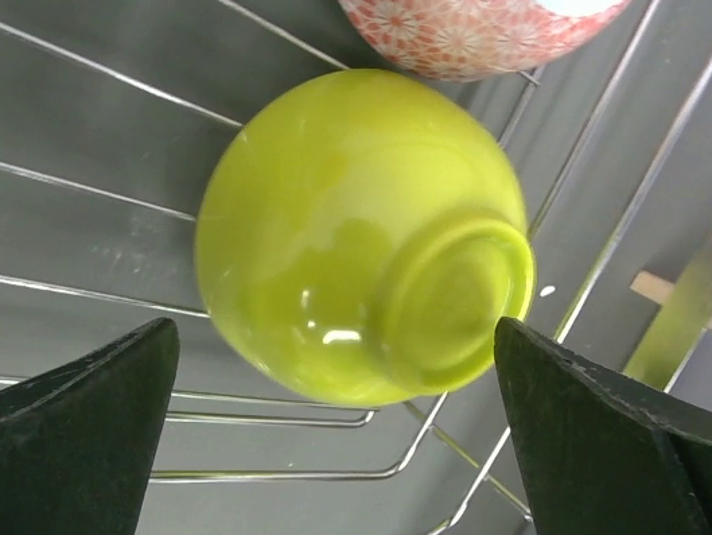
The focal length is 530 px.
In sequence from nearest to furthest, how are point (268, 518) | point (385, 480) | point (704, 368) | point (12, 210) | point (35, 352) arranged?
point (12, 210) → point (35, 352) → point (268, 518) → point (385, 480) → point (704, 368)

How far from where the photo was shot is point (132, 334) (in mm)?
125

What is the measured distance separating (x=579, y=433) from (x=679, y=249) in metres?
0.328

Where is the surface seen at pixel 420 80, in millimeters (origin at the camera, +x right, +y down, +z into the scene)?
(25, -73, 204)

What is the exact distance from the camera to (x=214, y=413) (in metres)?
0.225

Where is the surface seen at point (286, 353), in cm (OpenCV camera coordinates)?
(-1.8, 2.2, 13.6)

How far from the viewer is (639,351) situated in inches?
6.71

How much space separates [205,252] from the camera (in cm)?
14.8

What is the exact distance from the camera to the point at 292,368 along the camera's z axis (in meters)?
0.138

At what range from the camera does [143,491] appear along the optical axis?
123mm

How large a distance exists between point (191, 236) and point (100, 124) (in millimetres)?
48

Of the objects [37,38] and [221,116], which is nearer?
[37,38]

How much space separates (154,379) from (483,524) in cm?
34.0

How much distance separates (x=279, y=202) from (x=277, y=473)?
0.559ft

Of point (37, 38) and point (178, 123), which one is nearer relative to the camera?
point (37, 38)

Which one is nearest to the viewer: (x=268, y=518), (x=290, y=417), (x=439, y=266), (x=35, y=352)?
(x=439, y=266)

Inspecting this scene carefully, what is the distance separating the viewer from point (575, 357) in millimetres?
113

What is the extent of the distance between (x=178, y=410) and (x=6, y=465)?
0.485 feet

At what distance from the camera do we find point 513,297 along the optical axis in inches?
6.03

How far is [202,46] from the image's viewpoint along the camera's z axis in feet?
0.527

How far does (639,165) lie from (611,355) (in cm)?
14.6

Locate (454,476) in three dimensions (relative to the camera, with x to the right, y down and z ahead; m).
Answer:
(0.063, 0.134, 0.342)

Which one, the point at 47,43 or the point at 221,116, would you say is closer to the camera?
the point at 47,43
